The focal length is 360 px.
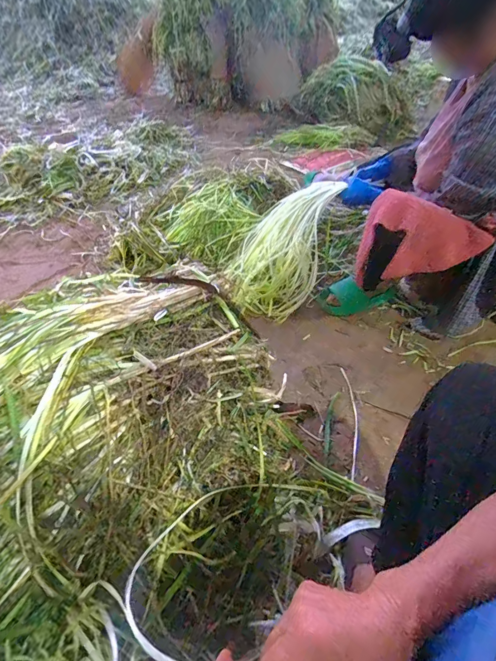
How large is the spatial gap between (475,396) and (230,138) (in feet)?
8.603

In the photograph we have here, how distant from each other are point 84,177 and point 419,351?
5.492 feet

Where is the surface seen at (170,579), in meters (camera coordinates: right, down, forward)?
(-0.117, 0.376, 0.541)

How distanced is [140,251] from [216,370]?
0.787 metres

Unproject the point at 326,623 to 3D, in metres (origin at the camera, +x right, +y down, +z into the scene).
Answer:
(0.062, 0.231, 0.283)

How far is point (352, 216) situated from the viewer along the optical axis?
1.438 meters

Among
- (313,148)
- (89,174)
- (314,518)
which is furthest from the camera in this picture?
(313,148)

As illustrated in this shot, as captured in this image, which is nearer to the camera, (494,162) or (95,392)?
(95,392)

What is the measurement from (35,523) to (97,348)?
251mm

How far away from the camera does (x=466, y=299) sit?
103.5 cm

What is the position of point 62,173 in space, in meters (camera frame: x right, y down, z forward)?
(-0.901, -0.760, 1.739)

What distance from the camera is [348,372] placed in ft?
3.125

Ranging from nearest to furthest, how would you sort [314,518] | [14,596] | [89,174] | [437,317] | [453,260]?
[14,596], [314,518], [453,260], [437,317], [89,174]

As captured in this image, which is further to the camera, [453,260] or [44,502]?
[453,260]

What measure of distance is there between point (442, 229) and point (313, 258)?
0.433 metres

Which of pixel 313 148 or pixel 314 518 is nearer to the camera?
pixel 314 518

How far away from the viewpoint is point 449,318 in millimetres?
1059

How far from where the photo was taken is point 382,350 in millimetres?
1014

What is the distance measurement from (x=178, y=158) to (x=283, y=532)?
1996 mm

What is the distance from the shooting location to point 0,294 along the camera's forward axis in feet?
4.010

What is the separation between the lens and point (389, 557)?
564 mm

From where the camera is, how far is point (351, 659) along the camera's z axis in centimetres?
26.6

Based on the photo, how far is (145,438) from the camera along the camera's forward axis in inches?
21.28
